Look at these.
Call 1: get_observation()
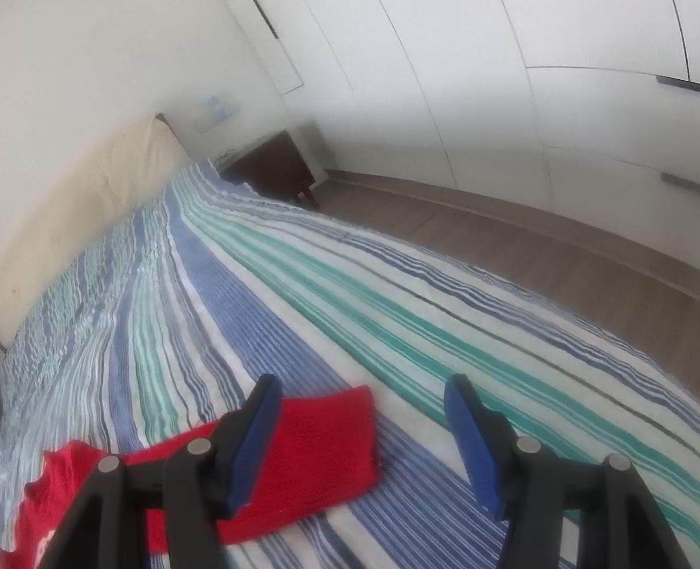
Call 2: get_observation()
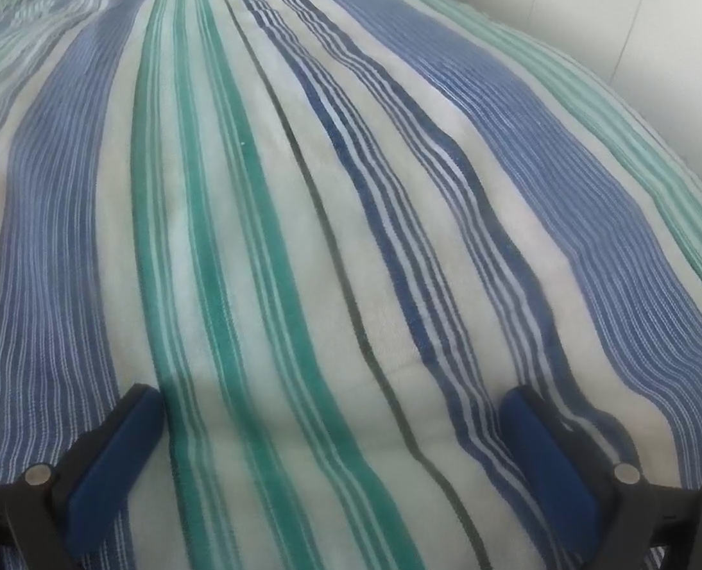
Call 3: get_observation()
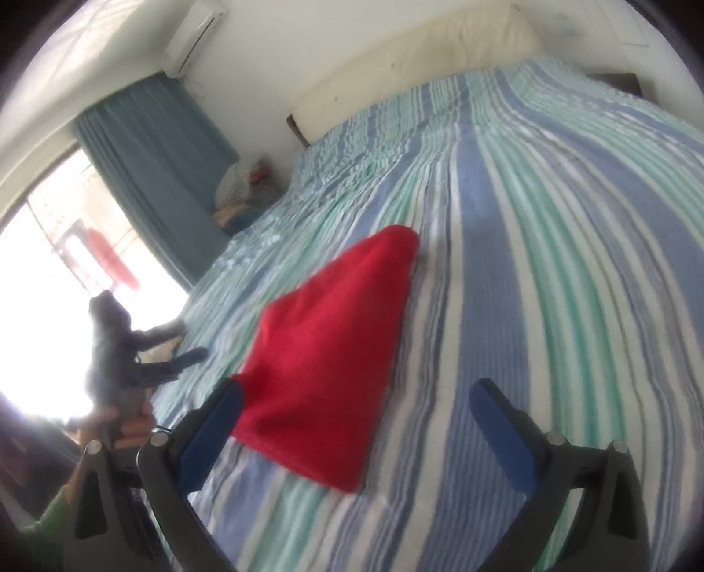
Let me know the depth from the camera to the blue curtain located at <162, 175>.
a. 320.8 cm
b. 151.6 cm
b. 151.6 cm
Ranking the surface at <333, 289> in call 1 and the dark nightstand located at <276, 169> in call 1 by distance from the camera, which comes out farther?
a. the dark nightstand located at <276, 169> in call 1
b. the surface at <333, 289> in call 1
a. the dark nightstand located at <276, 169> in call 1
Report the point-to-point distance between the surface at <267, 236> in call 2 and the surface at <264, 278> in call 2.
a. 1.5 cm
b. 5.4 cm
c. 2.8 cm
a. 1.5 cm
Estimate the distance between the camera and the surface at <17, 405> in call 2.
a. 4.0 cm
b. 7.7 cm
b. 7.7 cm
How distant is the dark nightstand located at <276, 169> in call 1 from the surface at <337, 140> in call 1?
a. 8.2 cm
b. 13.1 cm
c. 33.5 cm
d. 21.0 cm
c. 33.5 cm
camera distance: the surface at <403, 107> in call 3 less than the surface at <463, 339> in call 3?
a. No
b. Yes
a. No
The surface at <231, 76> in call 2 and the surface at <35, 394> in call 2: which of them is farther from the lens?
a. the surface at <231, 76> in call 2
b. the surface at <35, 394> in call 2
a. the surface at <231, 76> in call 2
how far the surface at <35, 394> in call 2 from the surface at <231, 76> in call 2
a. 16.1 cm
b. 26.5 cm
a. 16.1 cm
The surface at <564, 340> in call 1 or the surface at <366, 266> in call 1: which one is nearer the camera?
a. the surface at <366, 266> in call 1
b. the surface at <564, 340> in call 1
b. the surface at <564, 340> in call 1
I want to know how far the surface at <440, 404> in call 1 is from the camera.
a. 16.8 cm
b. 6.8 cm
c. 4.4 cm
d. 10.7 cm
a. 16.8 cm
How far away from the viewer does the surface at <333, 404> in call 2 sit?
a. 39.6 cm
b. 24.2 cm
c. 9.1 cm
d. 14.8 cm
c. 9.1 cm
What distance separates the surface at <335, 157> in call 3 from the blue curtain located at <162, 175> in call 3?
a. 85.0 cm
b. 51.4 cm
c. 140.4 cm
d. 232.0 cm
c. 140.4 cm
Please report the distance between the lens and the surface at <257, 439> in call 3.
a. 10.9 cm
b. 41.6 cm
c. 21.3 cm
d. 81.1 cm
c. 21.3 cm
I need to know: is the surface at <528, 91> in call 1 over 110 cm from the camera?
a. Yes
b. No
b. No
